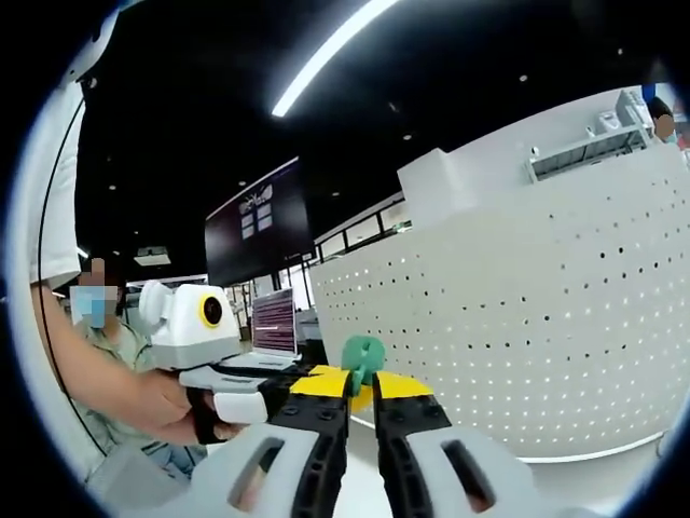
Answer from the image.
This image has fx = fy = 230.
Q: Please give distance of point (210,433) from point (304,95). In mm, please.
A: 2460 millimeters
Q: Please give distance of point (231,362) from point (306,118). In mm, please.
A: 2551 millimeters
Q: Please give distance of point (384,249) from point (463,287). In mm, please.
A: 135 millimeters
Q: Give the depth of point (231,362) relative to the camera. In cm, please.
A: 15.5 centimeters
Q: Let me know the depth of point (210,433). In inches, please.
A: 4.9 inches
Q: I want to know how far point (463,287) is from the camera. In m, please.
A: 0.257 meters
